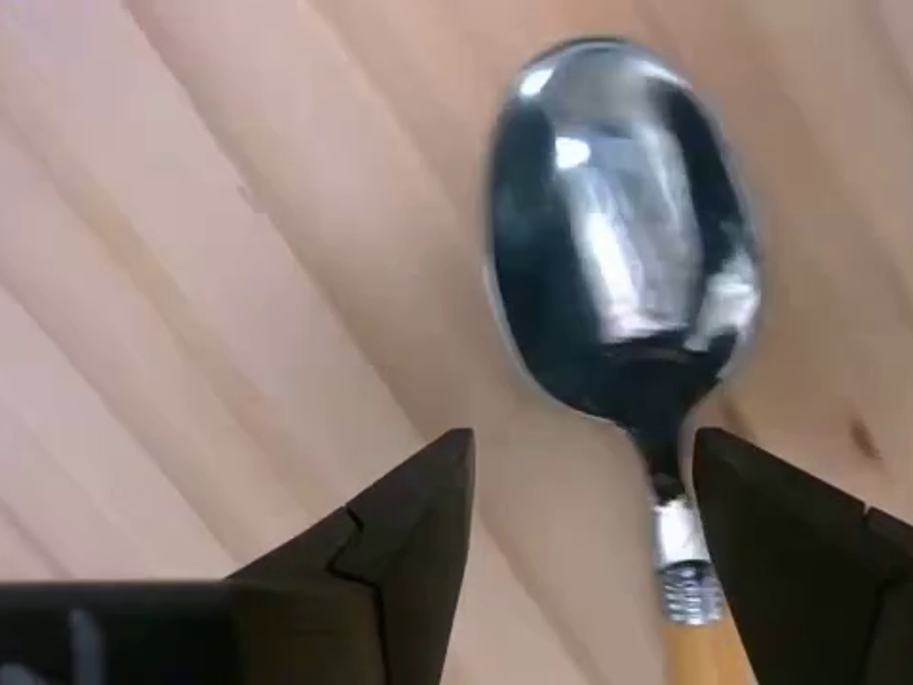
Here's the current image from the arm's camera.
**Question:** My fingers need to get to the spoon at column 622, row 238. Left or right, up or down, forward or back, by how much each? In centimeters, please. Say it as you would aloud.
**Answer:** right: zero centimetres, up: four centimetres, back: zero centimetres

